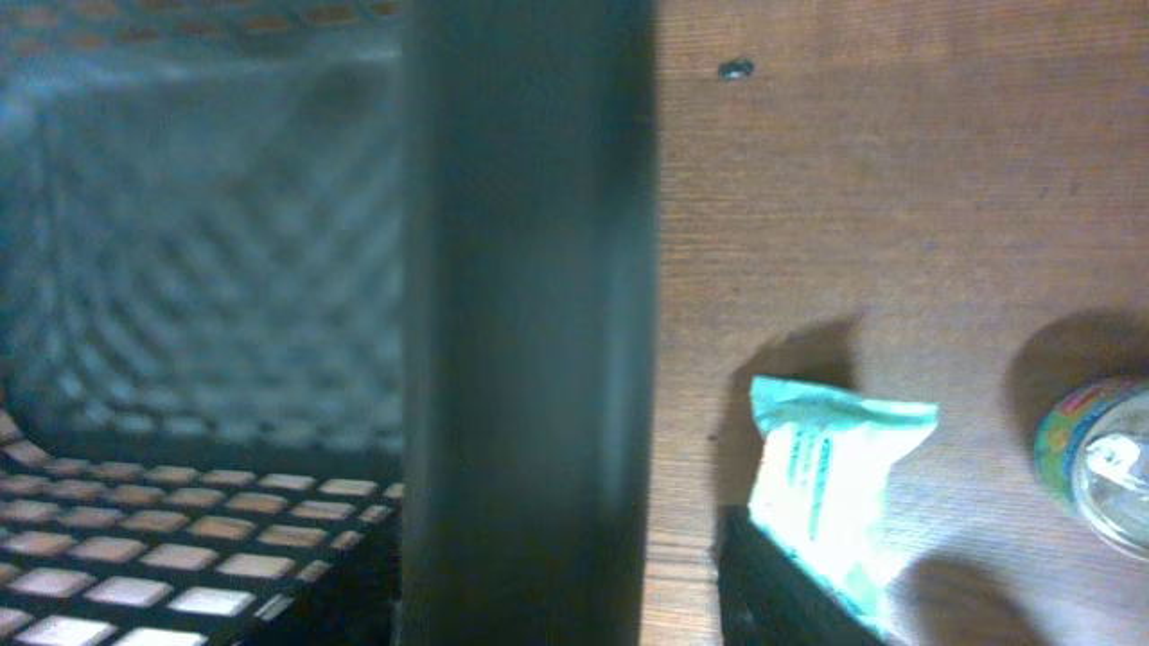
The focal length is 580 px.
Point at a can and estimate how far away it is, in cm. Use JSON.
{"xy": [1090, 447], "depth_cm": 25.2}
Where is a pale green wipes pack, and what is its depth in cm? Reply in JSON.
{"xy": [839, 436], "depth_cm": 26.0}
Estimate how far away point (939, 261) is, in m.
0.286
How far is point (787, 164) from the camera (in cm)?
29.6
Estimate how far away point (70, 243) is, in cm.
34.5
